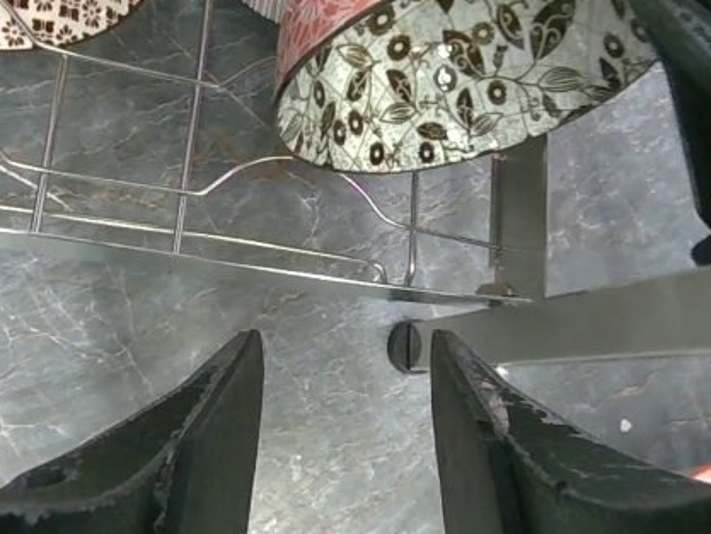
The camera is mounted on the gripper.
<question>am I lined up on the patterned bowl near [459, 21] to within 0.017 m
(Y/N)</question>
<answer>N</answer>
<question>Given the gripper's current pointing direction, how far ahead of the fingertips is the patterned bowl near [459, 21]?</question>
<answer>About 105 mm</answer>
